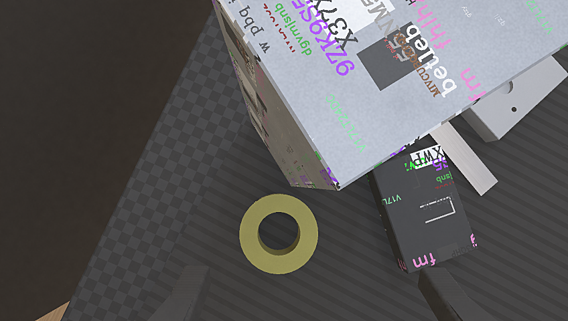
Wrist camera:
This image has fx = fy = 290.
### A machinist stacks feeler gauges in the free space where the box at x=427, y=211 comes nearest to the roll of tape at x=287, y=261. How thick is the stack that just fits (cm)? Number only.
5.3

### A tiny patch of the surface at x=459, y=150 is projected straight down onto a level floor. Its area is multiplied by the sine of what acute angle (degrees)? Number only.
90

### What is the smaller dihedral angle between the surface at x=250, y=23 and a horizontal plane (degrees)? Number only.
0

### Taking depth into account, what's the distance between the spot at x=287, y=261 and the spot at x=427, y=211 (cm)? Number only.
11.3

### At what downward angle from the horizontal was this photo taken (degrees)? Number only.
85

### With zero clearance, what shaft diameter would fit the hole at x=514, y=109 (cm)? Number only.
0.4

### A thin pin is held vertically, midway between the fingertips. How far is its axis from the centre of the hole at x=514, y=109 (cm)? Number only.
20.3

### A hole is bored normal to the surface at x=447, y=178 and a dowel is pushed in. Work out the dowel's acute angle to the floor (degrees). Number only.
90

